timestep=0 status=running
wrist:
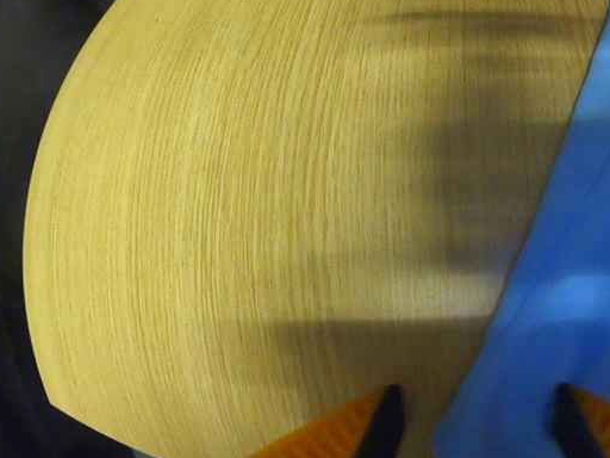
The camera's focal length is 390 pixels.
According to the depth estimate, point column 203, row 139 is 20.1 centimetres from the camera.
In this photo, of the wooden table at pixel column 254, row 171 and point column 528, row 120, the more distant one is the wooden table at pixel column 254, row 171.
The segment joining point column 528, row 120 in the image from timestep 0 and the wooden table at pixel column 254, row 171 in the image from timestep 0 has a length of 12.6 centimetres.
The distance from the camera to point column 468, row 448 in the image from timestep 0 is 12.7 centimetres.
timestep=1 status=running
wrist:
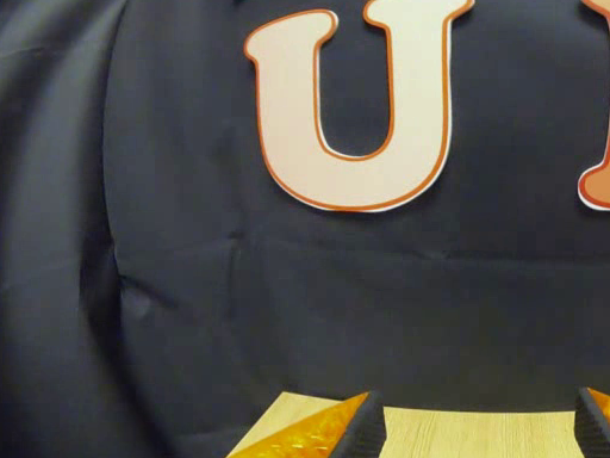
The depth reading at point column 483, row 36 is 34.6 centimetres.
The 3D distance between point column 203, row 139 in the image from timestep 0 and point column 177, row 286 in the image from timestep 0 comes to 8.6 centimetres.
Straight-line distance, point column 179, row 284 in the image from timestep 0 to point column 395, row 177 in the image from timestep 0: 12.7 centimetres.
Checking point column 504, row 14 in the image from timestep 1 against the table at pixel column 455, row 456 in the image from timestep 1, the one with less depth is point column 504, row 14 in the image from timestep 1.
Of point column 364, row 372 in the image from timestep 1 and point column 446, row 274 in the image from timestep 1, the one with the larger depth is point column 364, row 372 in the image from timestep 1.
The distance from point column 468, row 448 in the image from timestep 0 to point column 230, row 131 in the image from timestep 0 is 20.2 centimetres.
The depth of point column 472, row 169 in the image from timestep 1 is 39.3 centimetres.
